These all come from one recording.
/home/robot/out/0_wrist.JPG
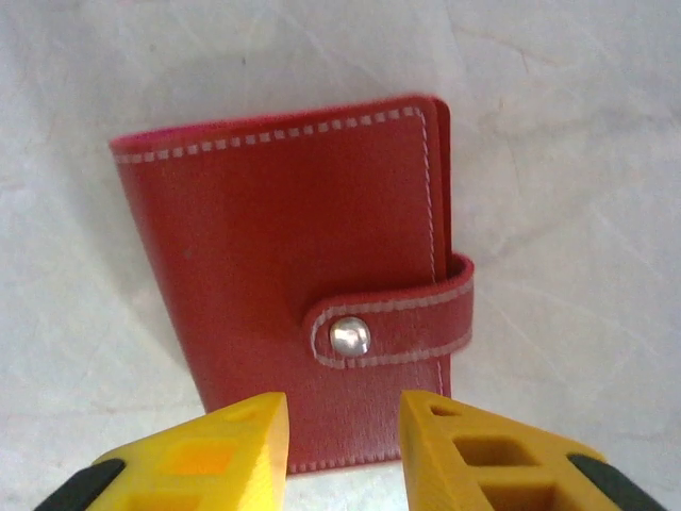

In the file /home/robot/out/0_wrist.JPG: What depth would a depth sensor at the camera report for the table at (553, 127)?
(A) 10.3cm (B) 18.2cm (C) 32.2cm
A
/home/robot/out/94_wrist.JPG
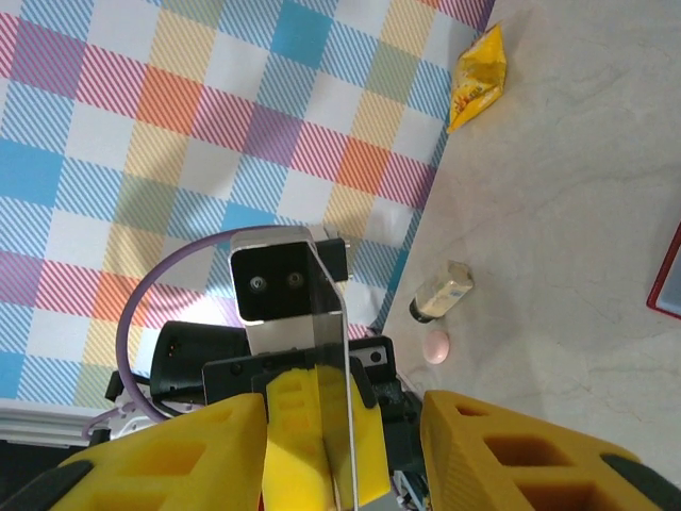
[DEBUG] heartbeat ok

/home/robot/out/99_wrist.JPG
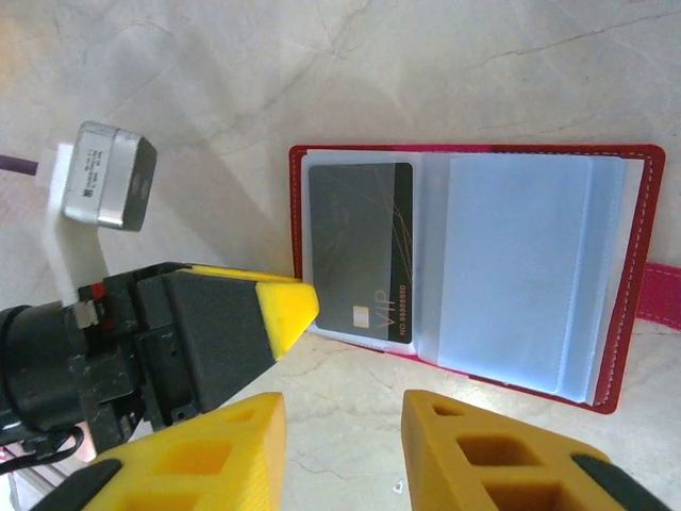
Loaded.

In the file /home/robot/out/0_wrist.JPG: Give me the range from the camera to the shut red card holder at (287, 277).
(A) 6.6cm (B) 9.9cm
B
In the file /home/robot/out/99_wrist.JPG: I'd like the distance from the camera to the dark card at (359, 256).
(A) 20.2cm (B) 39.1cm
A
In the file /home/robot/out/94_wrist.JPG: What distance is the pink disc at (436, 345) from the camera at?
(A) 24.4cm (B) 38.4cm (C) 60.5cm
C
